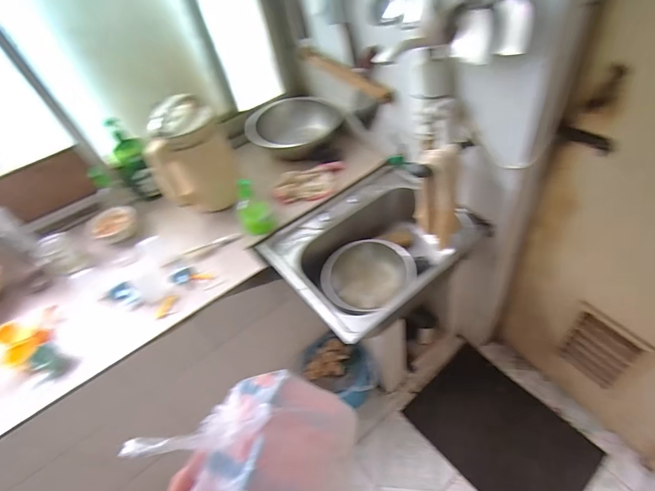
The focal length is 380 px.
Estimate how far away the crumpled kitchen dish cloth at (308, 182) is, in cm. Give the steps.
Endpoints: (275, 185), (343, 169)
Actual span ≈ 21.1 cm
Span in pixels = sqrt((343 - 275)^2 + (185 - 169)^2) = 70 px
Depth = focal length * actual span / span in pixels = 380 * 21.1 / 70 = 114.5 cm
